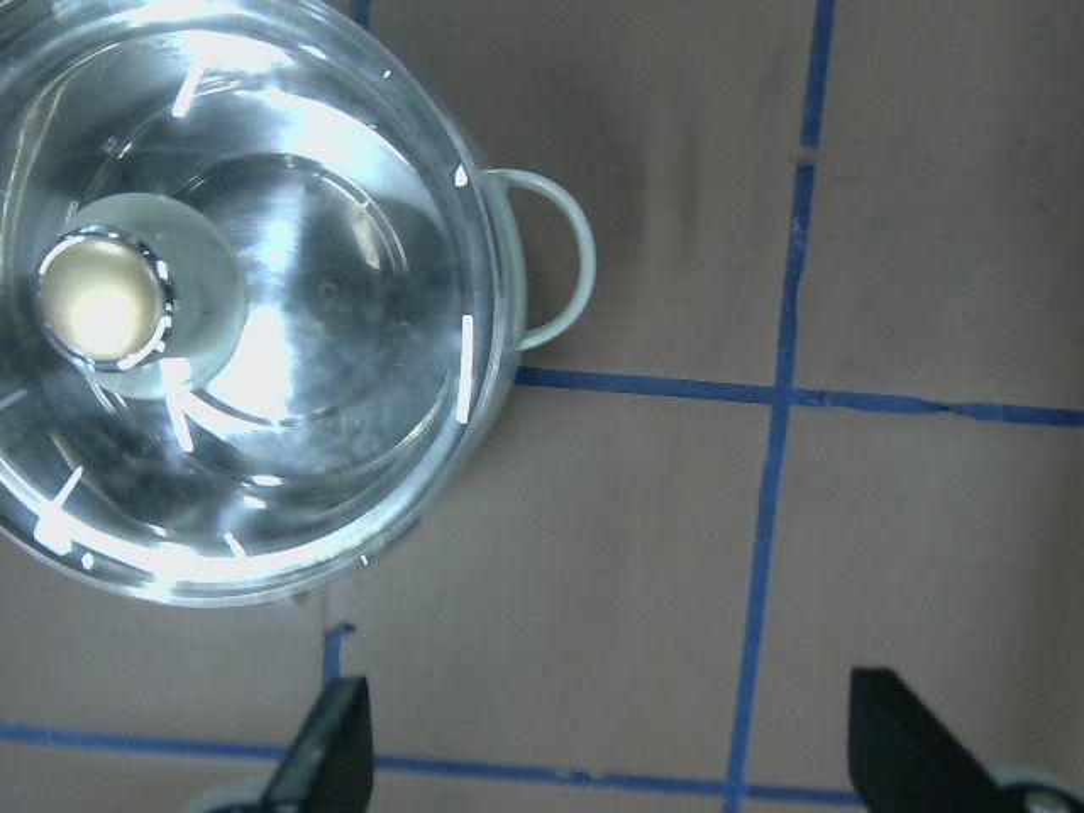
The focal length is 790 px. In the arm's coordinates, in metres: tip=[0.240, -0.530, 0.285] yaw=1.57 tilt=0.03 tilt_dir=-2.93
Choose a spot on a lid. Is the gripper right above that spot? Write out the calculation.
Lid: pixel (246, 114)
Going straight down, the gripper lands at: (571, 467)
Offset right in the picture ≈ -0.137 m
Offset up in the picture ≈ 0.171 m
Picture right, in the arm's axes = (cos(yaw), sin(yaw)) = (cos(1.57), sin(1.57)) = (0.001, 1.000)
Picture up, in the arm's axes = (-sin(yaw), cos(yaw)) = (-1.000, 0.001)
Move = offset right × picture right + offset up × picture up = -0.137 × (0.001, 1.000) + 0.171 × (-1.000, 0.001) = (-0.171, -0.137) m
Goal = tip + move = (0.240, -0.530) + (-0.171, -0.137) = (0.069, -0.667) m
Distance to move = √((-0.171)² + (-0.137)²) = 0.219 m
Lined up (within 0.02 m)? 0.219 ≥ 0.02, so no
